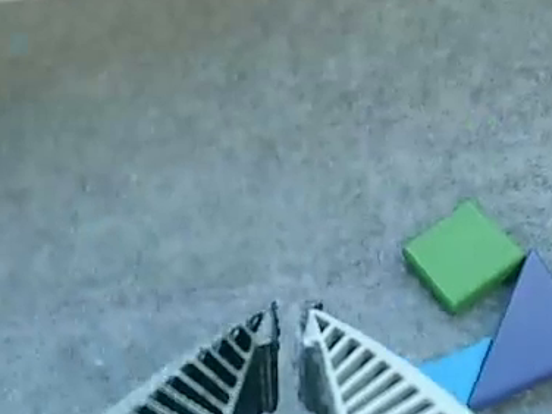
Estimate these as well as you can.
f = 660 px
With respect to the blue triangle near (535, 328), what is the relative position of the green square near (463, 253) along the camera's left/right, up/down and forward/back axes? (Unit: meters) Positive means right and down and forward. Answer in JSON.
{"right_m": -0.020, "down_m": -0.025, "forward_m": 0.021}
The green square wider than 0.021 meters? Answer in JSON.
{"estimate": true}
